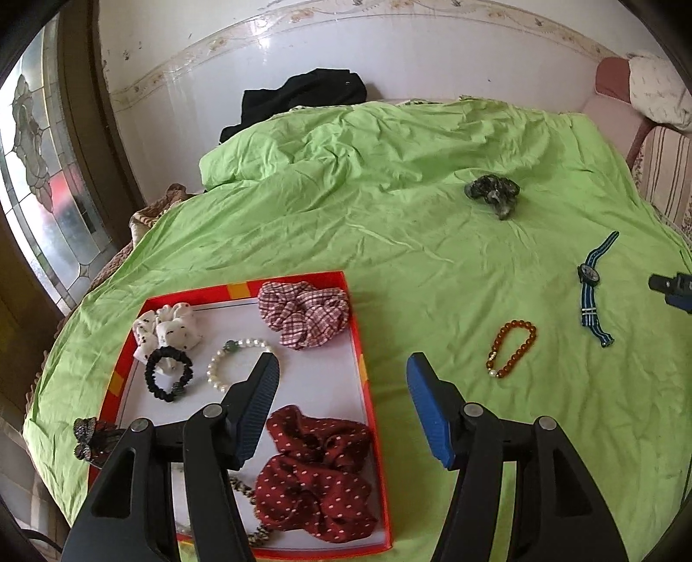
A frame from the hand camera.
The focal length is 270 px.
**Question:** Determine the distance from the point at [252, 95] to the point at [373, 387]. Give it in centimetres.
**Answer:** 76.5 cm.

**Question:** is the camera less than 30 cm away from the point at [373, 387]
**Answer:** Yes.

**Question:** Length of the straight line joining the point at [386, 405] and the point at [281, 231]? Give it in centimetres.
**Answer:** 32.3 cm.

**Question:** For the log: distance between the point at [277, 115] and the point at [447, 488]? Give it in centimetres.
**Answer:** 71.0 cm.

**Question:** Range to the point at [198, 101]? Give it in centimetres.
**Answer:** 66.4 cm.

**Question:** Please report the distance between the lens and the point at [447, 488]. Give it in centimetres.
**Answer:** 13.7 cm.

